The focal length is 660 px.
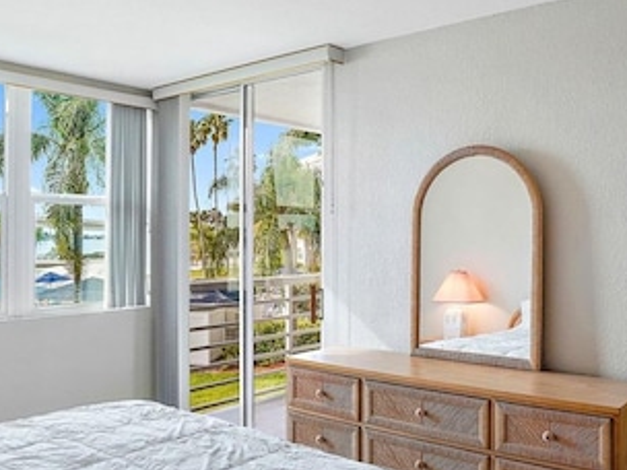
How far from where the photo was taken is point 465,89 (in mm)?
3254

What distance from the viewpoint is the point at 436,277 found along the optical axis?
3.29 meters

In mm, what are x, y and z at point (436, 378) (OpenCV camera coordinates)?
(531, 616, 2787)

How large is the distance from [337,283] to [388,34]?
1.40m

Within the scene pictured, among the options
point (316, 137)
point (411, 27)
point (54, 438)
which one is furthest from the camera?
point (316, 137)

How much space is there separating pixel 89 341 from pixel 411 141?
251cm

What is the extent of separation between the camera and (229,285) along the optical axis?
4.57 metres

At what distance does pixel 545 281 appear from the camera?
292 centimetres

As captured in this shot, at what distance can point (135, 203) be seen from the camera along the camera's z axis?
15.6 feet

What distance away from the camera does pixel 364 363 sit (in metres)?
3.14

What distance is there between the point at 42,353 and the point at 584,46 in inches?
140

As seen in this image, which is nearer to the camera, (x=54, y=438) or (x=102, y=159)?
(x=54, y=438)

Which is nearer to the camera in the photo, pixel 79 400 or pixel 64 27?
pixel 64 27

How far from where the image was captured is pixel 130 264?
4736 millimetres

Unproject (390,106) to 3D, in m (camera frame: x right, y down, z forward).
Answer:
(0.43, -0.69, 3.56)

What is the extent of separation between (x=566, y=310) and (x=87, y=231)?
10.4ft

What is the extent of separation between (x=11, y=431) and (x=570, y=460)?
199 cm

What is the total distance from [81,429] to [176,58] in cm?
236

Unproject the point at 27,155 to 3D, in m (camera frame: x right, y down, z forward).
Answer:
(-1.74, -0.48, 4.30)

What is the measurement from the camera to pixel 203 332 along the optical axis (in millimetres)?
4821

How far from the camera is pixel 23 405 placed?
4159mm

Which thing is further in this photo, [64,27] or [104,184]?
[104,184]

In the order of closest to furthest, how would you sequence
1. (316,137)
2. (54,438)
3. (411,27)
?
(54,438), (411,27), (316,137)
